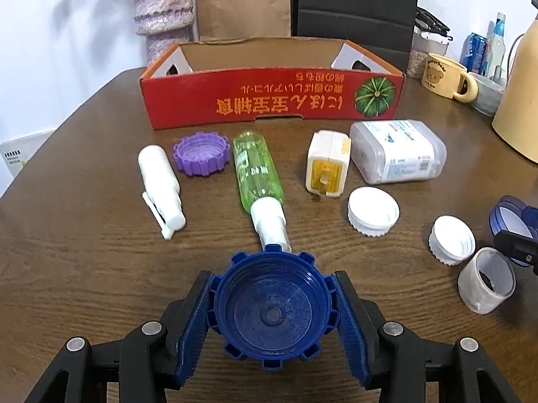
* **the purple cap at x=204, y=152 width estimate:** 5 cm.
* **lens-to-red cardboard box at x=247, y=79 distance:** 28 cm.
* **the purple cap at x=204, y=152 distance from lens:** 24 cm.
